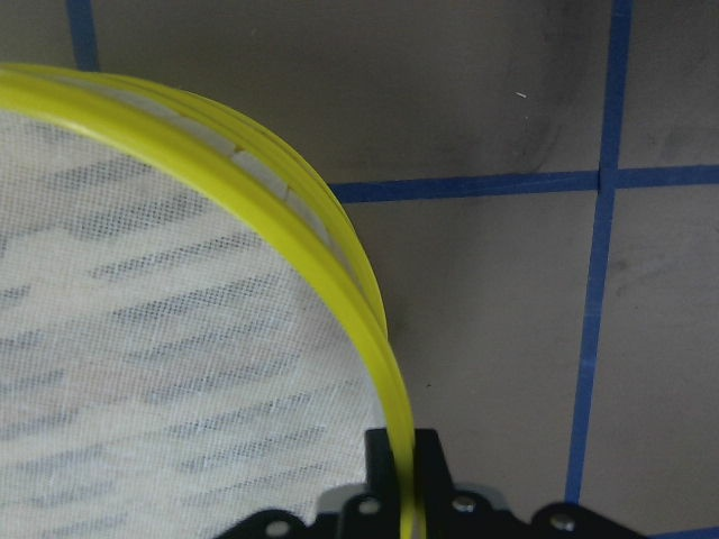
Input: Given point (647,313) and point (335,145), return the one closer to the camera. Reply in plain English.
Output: The nearer one is point (335,145).
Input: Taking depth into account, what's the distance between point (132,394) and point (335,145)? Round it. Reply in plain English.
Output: Approximately 14 cm.
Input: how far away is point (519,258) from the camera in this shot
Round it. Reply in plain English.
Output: Its depth is about 27 cm.
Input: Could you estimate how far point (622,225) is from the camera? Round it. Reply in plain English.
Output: Depth: 27 cm.
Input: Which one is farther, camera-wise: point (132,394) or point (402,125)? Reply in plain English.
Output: That would be point (402,125).
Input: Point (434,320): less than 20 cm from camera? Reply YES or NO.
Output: NO
